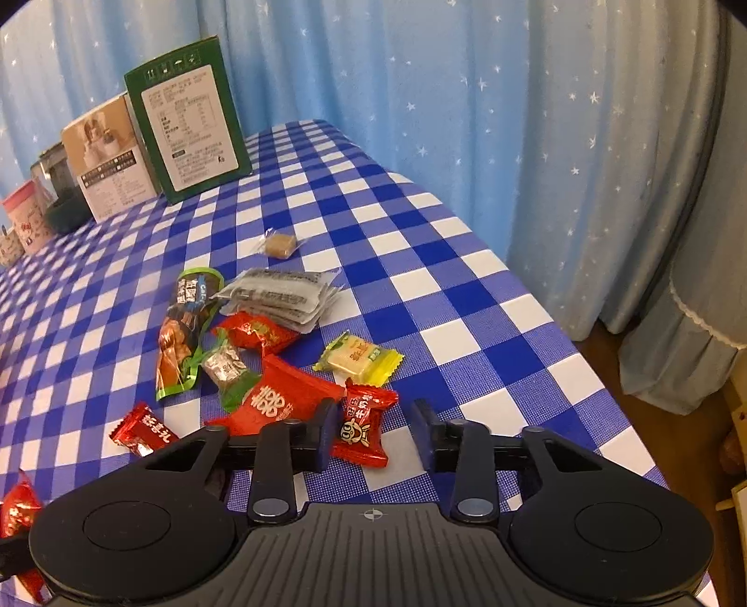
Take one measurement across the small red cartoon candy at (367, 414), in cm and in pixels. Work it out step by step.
Actual size ≈ 3.9 cm
Endpoints: (357, 465), (374, 386)
Size in pixels = √((374 − 357)² + (465 − 386)²) = 81 px
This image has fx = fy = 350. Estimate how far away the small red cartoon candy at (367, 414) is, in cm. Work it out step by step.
Depth = focal length × actual size ÷ size in pixels = 350 × 3.9 ÷ 81 = 16.9 cm
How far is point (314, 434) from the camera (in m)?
0.096
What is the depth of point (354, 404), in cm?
16.3
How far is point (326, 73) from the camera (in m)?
0.598
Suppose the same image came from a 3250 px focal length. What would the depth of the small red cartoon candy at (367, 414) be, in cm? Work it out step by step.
Depth = focal length × actual size ÷ size in pixels = 3250 × 3.9 ÷ 81 = 156.5 cm
